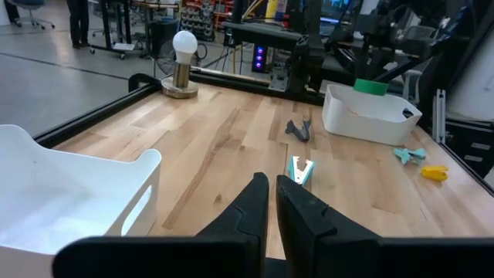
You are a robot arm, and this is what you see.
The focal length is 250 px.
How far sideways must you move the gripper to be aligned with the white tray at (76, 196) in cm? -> left by 23.3
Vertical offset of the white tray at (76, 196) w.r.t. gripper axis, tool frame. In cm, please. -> down by 11.9
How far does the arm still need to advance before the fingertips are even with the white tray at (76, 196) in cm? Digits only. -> 17.7
